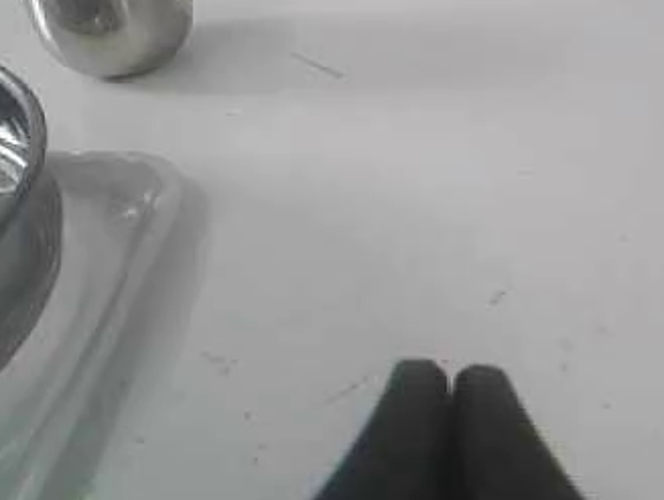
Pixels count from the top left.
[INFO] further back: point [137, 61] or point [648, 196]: Point [137, 61]
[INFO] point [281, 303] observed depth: 0.368 m
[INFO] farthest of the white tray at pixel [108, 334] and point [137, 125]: Point [137, 125]
